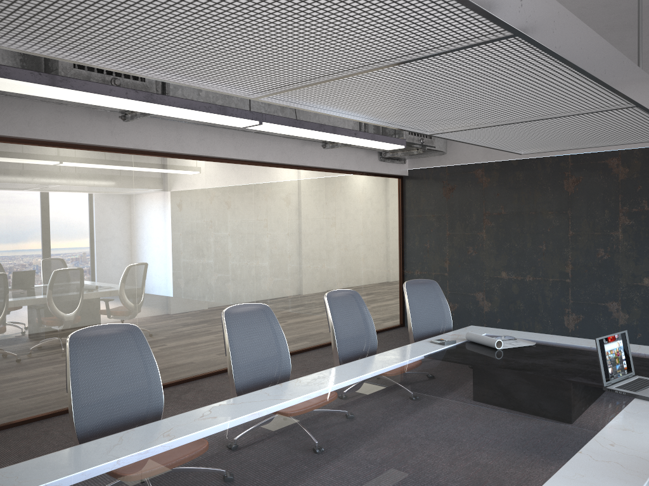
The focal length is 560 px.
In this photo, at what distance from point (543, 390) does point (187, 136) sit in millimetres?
4311

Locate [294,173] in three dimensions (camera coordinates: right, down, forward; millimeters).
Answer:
(-388, -894, 7244)

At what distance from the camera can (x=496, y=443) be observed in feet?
7.67

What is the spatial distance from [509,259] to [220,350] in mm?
4208

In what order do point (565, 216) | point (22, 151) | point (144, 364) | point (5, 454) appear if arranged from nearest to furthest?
point (144, 364)
point (5, 454)
point (22, 151)
point (565, 216)

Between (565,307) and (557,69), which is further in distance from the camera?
(565,307)

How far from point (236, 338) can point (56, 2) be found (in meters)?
2.23

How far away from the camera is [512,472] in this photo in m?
2.06

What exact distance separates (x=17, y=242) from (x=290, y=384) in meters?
2.97

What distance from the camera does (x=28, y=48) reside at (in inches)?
77.7

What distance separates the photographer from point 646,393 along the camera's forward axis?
2.89 meters

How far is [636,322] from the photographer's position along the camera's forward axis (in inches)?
271

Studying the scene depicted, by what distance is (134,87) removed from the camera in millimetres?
3988

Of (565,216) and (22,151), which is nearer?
(22,151)

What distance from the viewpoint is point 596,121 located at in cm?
364

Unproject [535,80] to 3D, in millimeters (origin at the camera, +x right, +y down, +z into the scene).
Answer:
(961, -745, 2564)

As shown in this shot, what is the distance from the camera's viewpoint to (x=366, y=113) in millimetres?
3274

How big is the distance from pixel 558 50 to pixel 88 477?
236 centimetres

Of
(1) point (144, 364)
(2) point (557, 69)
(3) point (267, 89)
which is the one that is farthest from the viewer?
(1) point (144, 364)

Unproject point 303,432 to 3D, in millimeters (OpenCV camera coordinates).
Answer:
(-91, 843, 2495)

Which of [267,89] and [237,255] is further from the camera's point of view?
[237,255]

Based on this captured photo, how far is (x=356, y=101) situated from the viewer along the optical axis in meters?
2.95

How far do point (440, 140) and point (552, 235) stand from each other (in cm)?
199
